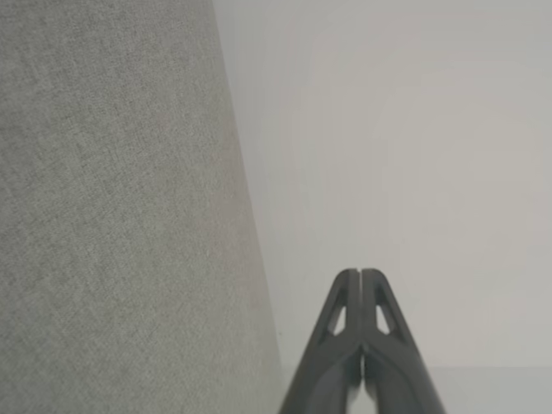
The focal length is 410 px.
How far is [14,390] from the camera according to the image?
0.546 feet

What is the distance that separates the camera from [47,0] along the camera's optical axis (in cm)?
18.2

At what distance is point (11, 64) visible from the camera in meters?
0.17

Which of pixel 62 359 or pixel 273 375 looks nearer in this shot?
pixel 62 359

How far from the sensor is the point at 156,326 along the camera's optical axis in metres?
0.24

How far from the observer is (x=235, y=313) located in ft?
1.14

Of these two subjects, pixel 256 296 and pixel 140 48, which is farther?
pixel 256 296

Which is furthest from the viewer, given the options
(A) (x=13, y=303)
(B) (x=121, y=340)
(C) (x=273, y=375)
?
(C) (x=273, y=375)

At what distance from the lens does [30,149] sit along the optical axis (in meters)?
0.17

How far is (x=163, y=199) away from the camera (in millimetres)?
257

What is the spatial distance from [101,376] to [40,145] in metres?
0.11

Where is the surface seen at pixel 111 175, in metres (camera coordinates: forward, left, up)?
(0.216, 0.079, 0.016)

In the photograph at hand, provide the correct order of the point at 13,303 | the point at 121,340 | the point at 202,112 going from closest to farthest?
1. the point at 13,303
2. the point at 121,340
3. the point at 202,112

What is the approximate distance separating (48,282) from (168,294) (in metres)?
0.08

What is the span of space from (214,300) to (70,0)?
0.663ft

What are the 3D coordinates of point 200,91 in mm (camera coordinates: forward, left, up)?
(321, 56, 88)

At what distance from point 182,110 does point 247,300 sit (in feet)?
0.59

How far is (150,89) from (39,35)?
0.08 metres

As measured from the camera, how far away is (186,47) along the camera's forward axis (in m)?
0.30

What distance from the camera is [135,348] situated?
0.741ft

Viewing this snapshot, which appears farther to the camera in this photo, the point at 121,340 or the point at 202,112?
the point at 202,112

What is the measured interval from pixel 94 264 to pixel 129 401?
0.07 m

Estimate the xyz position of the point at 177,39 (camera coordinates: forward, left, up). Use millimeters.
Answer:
(290, 65, 114)
